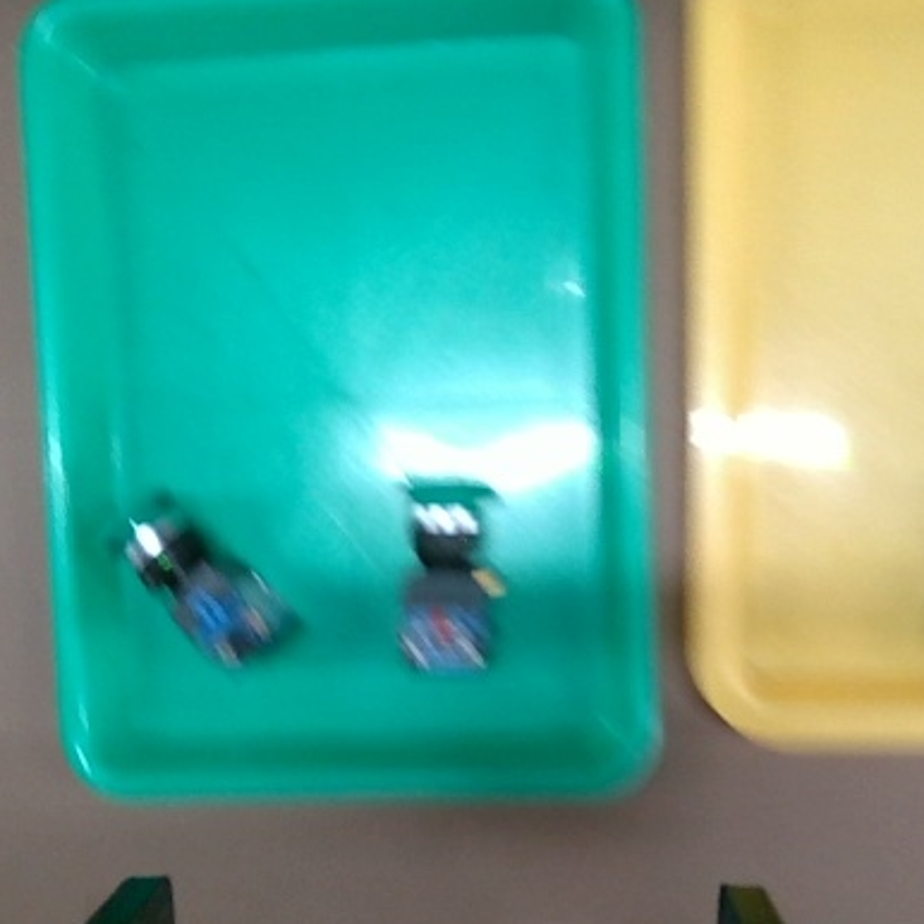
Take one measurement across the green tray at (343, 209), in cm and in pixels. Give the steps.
Real size: about 25.0 cm
Edges: (41, 403), (644, 385)
Size in the image = sqrt((644 - 41)^2 + (403 - 385)^2) = 603 px
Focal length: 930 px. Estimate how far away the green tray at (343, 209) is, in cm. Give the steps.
Distance = focal length * real size / size in the image = 930 * 25.0 / 603 = 38.6 cm
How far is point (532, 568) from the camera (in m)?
0.399
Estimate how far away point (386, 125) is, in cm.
39.2
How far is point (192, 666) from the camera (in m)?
0.413
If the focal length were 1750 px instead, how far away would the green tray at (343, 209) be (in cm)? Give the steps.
Distance = focal length * real size / size in the image = 1750 * 25.0 / 603 = 72.6 cm
